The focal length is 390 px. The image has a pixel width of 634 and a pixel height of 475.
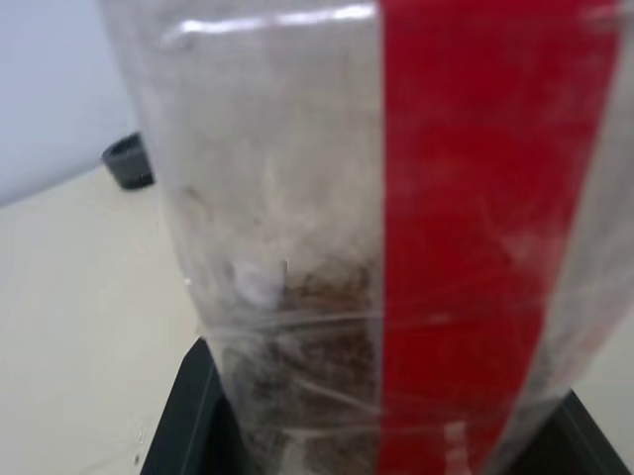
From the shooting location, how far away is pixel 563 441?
64 mm

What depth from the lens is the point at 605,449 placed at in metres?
0.065

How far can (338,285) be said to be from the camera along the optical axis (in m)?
0.146

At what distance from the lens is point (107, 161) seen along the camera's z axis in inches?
15.68

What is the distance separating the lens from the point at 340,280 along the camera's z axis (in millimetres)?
146

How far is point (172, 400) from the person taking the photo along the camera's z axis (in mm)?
70

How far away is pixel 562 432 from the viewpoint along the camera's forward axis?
6.4 cm

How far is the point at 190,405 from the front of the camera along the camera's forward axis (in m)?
0.065

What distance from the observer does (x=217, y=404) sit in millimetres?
61
